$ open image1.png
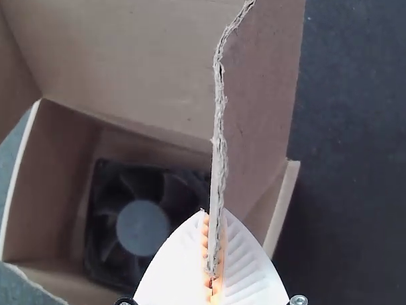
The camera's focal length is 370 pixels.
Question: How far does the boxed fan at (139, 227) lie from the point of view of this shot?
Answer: 0.258 m

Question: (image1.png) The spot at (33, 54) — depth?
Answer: 0.195 m

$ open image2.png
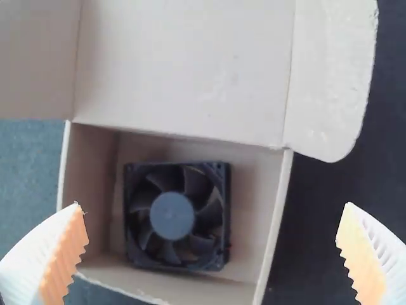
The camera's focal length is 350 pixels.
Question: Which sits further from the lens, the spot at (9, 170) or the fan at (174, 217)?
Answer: the spot at (9, 170)

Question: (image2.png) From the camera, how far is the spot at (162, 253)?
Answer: 0.315 m

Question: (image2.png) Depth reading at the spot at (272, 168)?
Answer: 0.314 m

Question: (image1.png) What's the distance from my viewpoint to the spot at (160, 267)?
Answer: 0.117 m

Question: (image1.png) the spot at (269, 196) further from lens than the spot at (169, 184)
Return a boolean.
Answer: false

